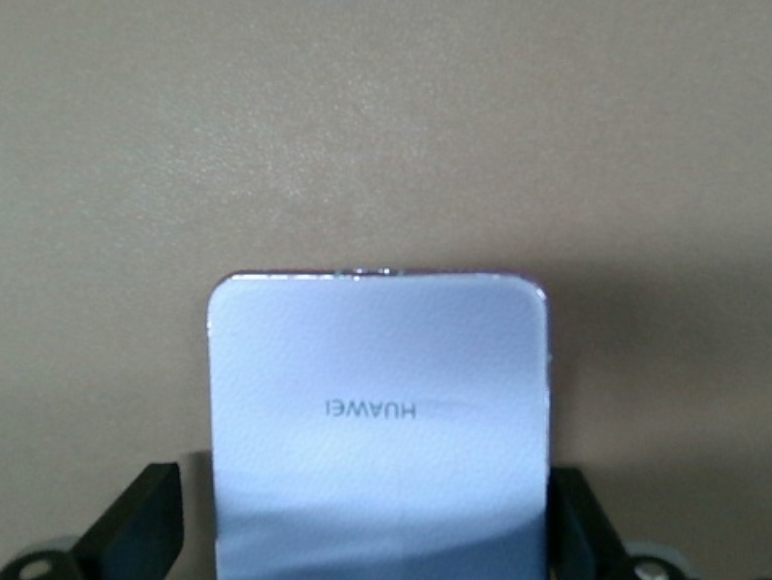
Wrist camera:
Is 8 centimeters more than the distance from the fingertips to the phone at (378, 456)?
yes
